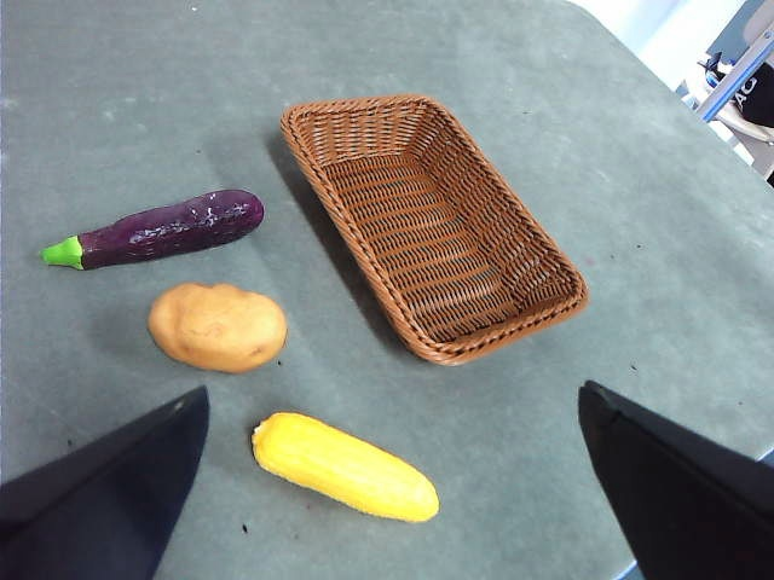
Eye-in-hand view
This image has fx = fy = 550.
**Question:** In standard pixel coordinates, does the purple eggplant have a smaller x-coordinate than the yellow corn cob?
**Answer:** yes

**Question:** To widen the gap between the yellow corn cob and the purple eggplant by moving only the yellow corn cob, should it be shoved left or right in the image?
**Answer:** right

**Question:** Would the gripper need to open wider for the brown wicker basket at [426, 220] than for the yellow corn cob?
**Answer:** yes

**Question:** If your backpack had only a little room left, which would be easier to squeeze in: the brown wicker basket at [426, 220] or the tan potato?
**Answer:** the tan potato

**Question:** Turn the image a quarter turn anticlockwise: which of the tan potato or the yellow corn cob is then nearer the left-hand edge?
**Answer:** the tan potato

